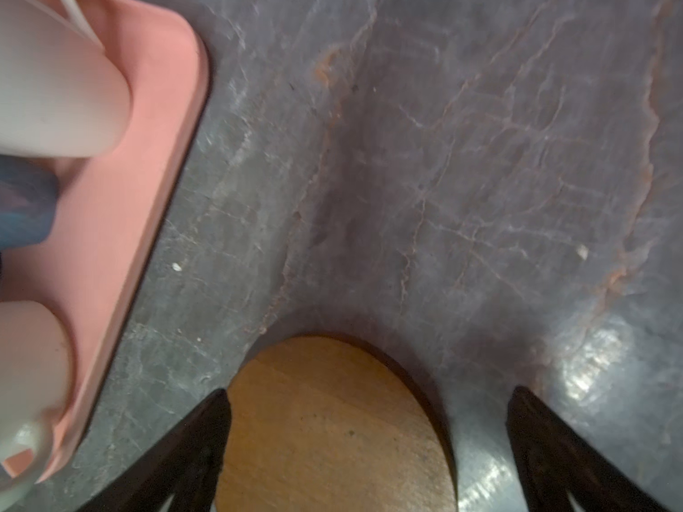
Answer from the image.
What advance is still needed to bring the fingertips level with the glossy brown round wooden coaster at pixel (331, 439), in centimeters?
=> 1.5 cm.
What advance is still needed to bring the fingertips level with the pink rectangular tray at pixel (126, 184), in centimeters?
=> 11.4 cm.
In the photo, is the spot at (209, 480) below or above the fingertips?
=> Below.
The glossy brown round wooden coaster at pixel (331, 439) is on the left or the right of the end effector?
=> Left.
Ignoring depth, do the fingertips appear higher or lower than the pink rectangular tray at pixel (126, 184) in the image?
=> Lower.
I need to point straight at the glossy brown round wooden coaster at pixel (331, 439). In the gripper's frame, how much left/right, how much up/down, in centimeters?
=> Left: 1.3 cm, then down: 4.0 cm.
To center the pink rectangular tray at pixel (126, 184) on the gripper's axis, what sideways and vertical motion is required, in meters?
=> Left: 0.140 m, then up: 0.031 m.
